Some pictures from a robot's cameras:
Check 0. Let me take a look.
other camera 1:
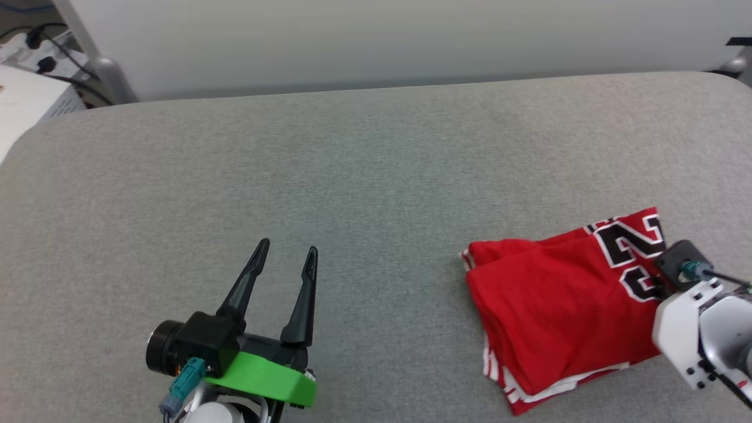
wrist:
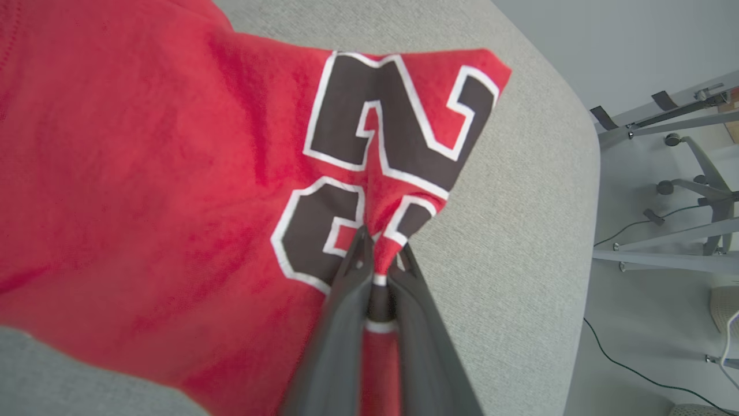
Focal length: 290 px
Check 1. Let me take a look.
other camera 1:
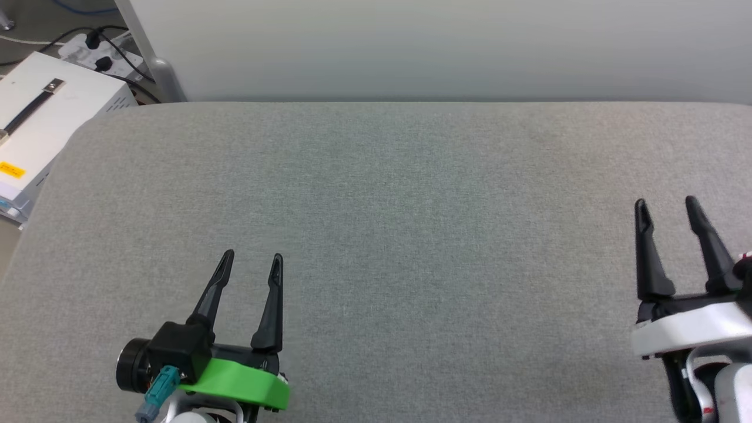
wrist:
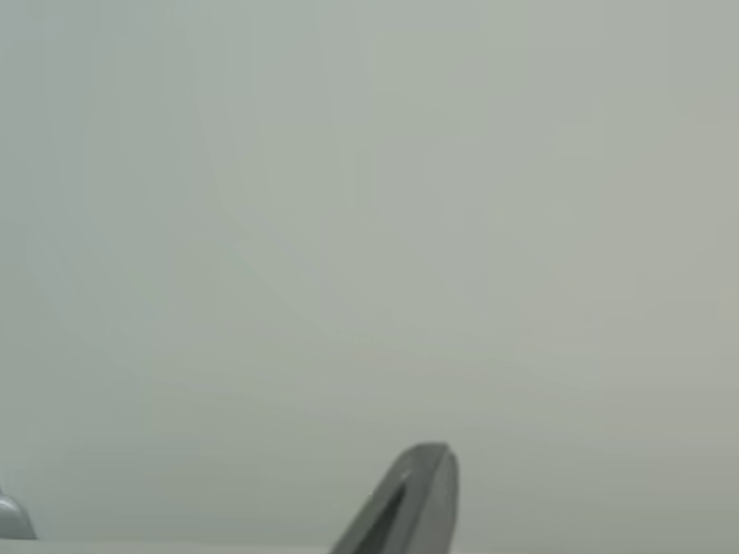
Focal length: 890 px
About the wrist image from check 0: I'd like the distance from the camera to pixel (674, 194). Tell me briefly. The z-distance from the camera to pixel (674, 194) is 1.371 metres.
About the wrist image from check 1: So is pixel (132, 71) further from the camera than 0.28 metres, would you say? Yes
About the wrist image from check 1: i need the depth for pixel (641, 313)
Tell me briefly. The z-distance from the camera to pixel (641, 313) is 0.550 metres.
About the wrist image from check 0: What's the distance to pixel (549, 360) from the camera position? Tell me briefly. Pixel (549, 360) has a depth from the camera of 0.234 metres.
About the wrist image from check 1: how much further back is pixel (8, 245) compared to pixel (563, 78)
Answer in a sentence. Behind pixel (563, 78), at a greater camera distance, sits pixel (8, 245), by 0.241 metres.
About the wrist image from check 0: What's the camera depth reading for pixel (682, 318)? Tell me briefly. By my estimate, pixel (682, 318) is 1.325 metres from the camera.
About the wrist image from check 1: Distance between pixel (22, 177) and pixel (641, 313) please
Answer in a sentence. Measured in 3D, the distance from pixel (22, 177) to pixel (641, 313) is 0.471 metres.
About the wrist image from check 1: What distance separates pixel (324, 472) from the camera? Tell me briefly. The z-distance from the camera to pixel (324, 472) is 0.708 metres.
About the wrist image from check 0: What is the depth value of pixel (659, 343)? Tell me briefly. The camera is separated from pixel (659, 343) by 1.181 metres.
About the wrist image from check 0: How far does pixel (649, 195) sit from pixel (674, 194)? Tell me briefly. distance from pixel (674, 194) to pixel (649, 195) is roughly 0.237 metres
